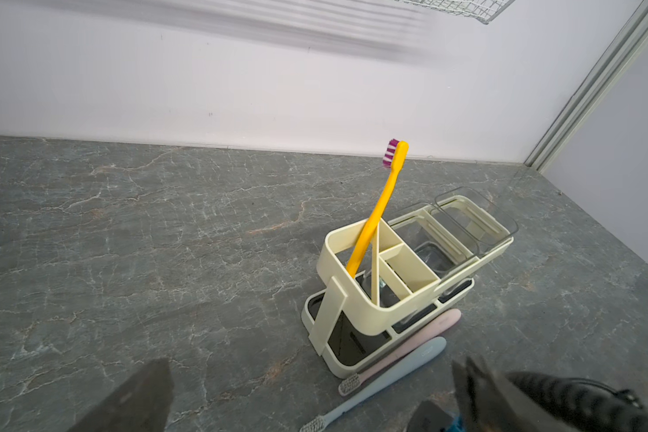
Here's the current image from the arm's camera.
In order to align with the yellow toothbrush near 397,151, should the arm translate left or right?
Right.
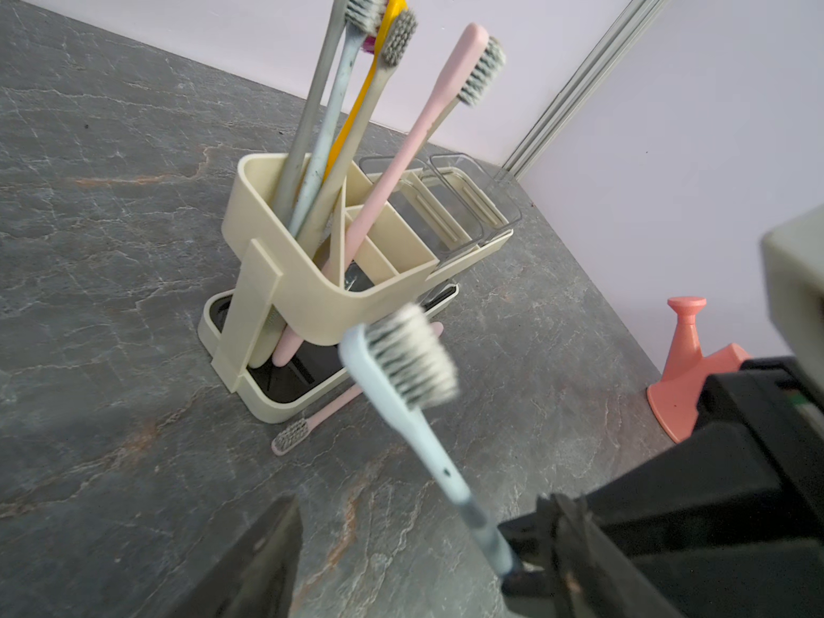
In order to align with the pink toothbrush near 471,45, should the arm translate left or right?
Right.
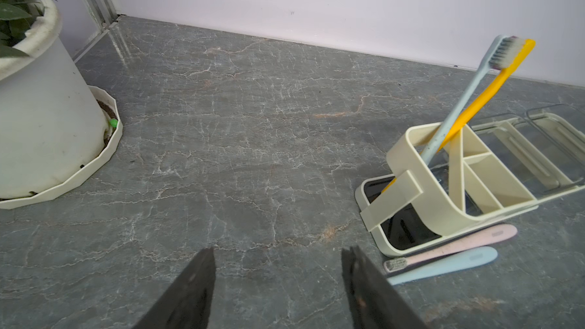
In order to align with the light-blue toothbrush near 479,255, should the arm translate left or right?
Right.
